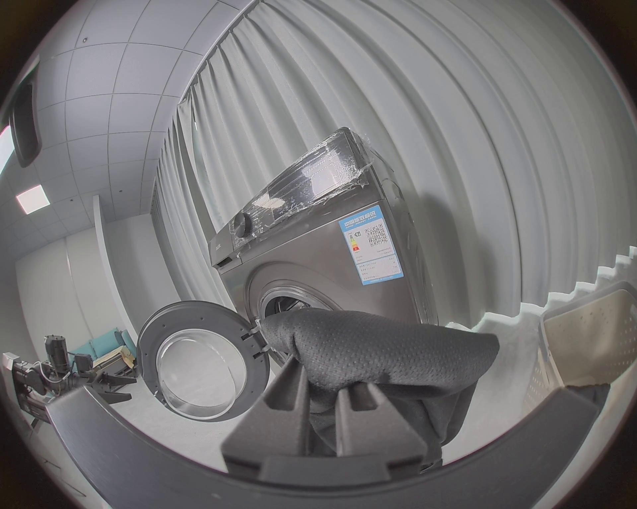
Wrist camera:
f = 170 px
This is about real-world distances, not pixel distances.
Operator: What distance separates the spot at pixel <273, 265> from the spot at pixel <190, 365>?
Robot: 45.0 centimetres
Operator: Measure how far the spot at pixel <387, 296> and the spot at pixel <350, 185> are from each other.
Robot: 17.7 centimetres
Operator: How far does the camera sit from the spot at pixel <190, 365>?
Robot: 40.8 centimetres
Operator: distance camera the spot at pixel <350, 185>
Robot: 22.7 centimetres
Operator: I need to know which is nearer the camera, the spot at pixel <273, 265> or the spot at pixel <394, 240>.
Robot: the spot at pixel <394, 240>
